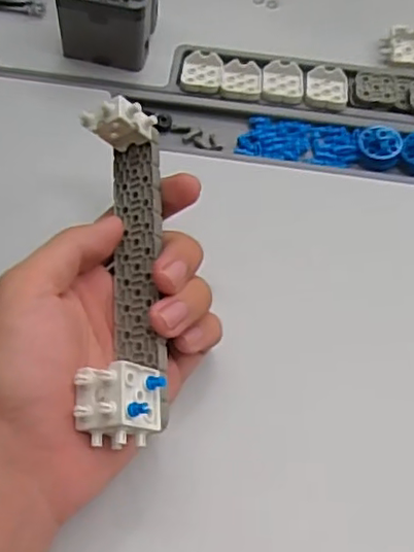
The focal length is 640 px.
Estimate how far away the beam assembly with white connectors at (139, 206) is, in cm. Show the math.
Edges: (119, 96), (119, 449)
True size ≈ 15.7 cm
Apparent size = 449 - 96 = 353 px
Distance from the camera = focal length × true size / apparent size = 640 × 15.7 / 353 = 28.5 cm
